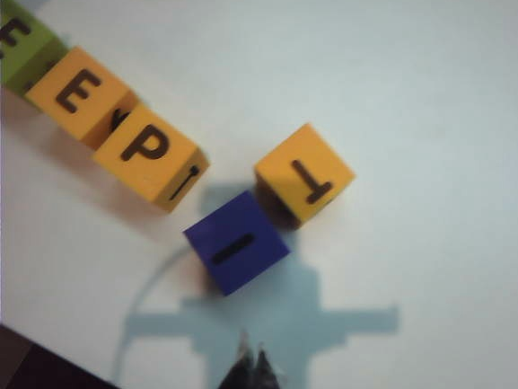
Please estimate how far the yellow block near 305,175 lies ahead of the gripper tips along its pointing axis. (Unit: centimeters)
about 18.2 cm
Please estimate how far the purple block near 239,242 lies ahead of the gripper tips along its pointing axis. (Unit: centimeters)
about 14.9 cm
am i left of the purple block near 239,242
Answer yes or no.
no
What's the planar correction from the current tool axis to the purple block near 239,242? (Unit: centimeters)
left: 2.9 cm, down: 7.9 cm
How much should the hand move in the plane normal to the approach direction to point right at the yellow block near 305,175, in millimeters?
right: 14 mm, down: 47 mm
